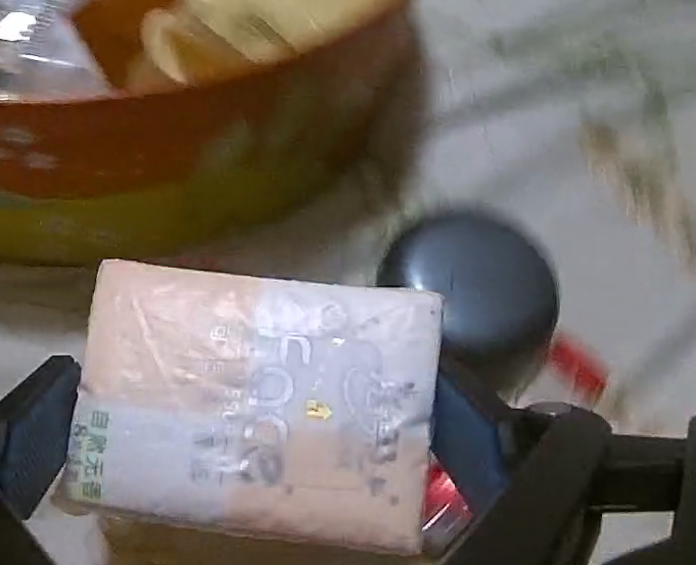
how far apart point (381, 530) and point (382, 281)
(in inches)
approximately 4.5 inches
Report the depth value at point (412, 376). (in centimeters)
approximately 14.1 centimeters
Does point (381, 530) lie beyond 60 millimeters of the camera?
yes
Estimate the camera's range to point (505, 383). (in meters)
approximately 0.230 meters
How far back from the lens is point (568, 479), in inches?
approximately 3.4 inches
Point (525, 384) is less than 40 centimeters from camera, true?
yes
